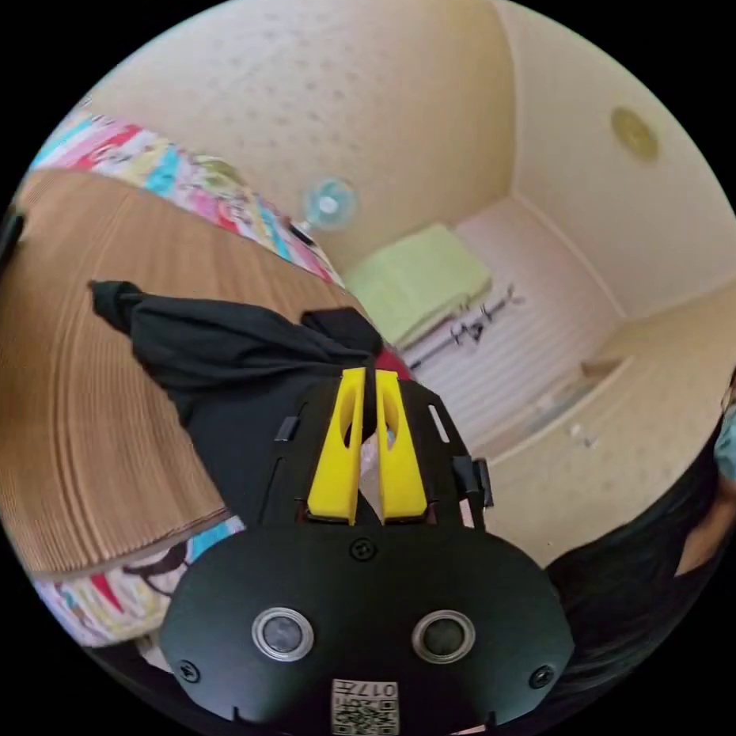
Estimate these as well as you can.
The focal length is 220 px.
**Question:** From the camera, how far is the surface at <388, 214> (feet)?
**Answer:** In camera coordinates, the surface at <388, 214> has a depth of 6.2 feet.

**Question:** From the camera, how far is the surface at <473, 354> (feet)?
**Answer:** In camera coordinates, the surface at <473, 354> has a depth of 7.3 feet.

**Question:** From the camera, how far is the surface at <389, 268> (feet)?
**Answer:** In camera coordinates, the surface at <389, 268> has a depth of 7.2 feet.

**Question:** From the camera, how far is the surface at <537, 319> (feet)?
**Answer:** In camera coordinates, the surface at <537, 319> has a depth of 6.4 feet.

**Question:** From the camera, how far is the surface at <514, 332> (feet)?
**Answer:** In camera coordinates, the surface at <514, 332> has a depth of 6.8 feet.

